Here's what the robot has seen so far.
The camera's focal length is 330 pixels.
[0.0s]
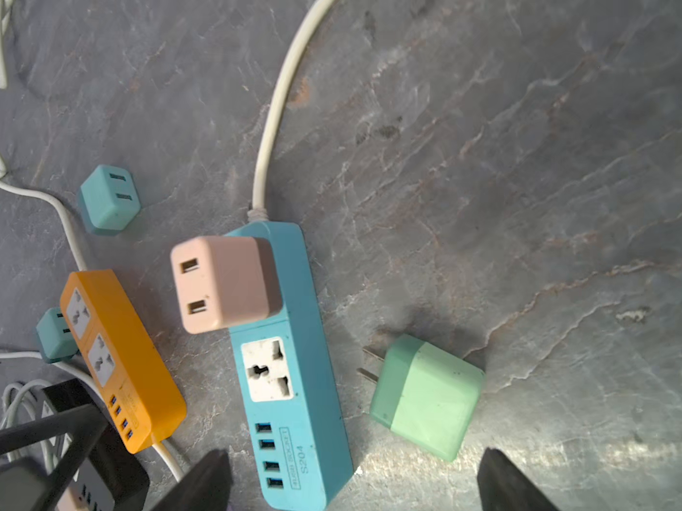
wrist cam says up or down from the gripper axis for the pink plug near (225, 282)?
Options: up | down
up
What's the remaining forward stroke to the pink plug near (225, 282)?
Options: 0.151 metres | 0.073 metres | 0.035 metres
0.073 metres
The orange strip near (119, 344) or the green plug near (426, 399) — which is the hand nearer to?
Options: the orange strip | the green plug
the green plug
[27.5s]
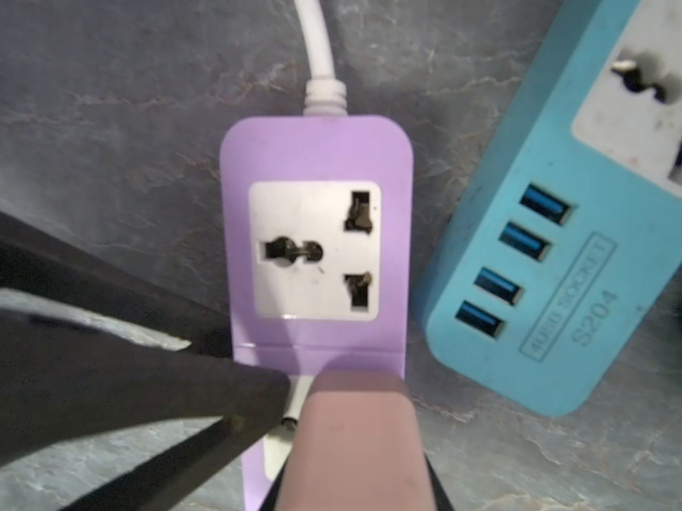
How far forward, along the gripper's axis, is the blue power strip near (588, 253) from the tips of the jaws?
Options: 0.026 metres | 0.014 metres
0.014 metres
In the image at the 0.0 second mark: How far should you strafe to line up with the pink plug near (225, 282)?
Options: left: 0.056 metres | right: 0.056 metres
left: 0.056 metres
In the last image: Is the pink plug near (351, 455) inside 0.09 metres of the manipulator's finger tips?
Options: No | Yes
Yes
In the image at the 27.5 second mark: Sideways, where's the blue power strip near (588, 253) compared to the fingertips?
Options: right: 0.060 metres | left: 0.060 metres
right: 0.060 metres
